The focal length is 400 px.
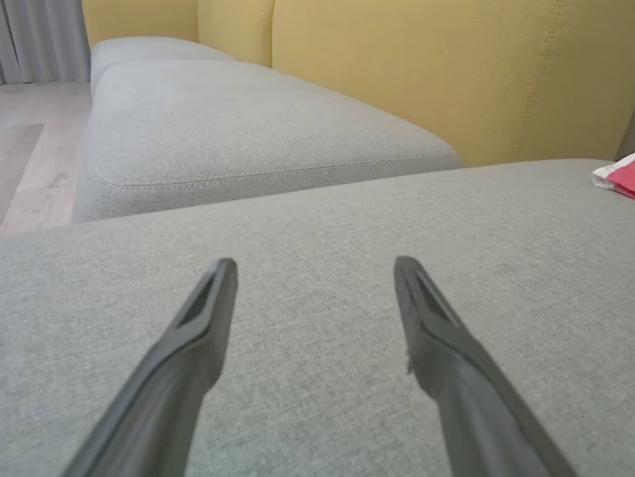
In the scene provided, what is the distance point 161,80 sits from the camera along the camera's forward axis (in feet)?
2.845

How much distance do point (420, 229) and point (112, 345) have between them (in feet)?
0.615

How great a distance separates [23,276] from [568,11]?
0.706 m

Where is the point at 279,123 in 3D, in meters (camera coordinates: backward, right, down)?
(-0.579, -0.055, -0.166)

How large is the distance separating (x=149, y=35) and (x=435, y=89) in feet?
7.203

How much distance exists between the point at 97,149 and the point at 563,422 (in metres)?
0.570

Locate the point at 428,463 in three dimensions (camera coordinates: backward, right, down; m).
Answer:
(-0.122, 0.034, 0.069)

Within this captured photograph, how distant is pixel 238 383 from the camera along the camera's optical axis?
0.471 feet

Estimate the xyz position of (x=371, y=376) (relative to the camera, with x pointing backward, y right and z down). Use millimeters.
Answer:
(-150, 20, 51)

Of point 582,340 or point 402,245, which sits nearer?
point 582,340

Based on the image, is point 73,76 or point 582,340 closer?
point 582,340

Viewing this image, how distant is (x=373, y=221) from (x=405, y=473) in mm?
173

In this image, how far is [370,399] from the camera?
0.141 metres

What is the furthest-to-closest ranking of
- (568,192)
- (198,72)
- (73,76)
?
(73,76), (198,72), (568,192)

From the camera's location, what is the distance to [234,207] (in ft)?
0.976

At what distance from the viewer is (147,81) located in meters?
0.857

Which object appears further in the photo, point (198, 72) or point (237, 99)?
point (198, 72)

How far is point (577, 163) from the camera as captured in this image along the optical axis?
0.474 meters

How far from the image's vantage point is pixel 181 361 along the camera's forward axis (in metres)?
0.072

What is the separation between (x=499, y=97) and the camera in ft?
2.106

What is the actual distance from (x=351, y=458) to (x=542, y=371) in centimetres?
8.7

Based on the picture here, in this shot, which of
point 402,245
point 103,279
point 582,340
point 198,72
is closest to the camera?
point 582,340

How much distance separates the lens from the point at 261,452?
0.399 ft
